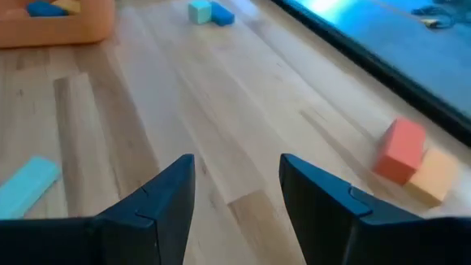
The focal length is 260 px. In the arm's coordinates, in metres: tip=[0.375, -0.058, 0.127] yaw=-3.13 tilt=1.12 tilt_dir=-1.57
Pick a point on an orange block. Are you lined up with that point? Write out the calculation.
Orange block: at (399, 158)
Where the gripper would land, going straight down: (225, 262)
Offset right in the image ≈ 0.163 m
Offset up in the image ≈ 0.081 m
Image right, in the arm's axes = (cos(yaw), sin(yaw)) = (cos(-3.13), sin(-3.13)) = (-1.000, -0.012)
Image up, in the arm's axes = (-sin(yaw), cos(yaw)) = (0.012, -1.000)
Move = offset right × image right + offset up × image up = 0.163 × (-1.000, -0.012) + 0.081 × (0.012, -1.000) = (-0.162, -0.083) m
Goal = tip + move = (0.375, -0.058) + (-0.162, -0.083) = (0.213, -0.141) m
Distance to move = √((-0.162)² + (-0.083)²) = 0.182 m
Lined up (within 0.02 m)? 0.182 ≥ 0.02, so no
